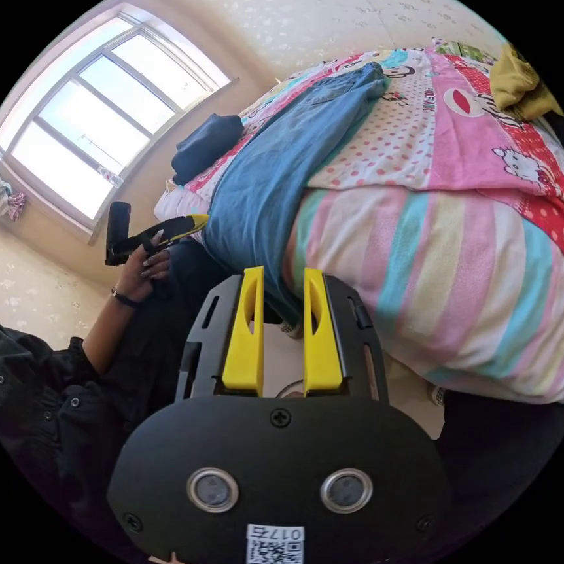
The spot at (134,363) is farther from the camera than the spot at (420,228) by 12.7 cm.
The spot at (329,161) is farther from the camera than the spot at (317,417) by 14.7 cm.
The spot at (375,137) is farther from the camera than the spot at (237,301) by 9.2 cm.
The spot at (122,335) appears at a camera distance of 25.2 cm.
Between the spot at (122,335) and the spot at (134,363), the distance is 6.0 cm.
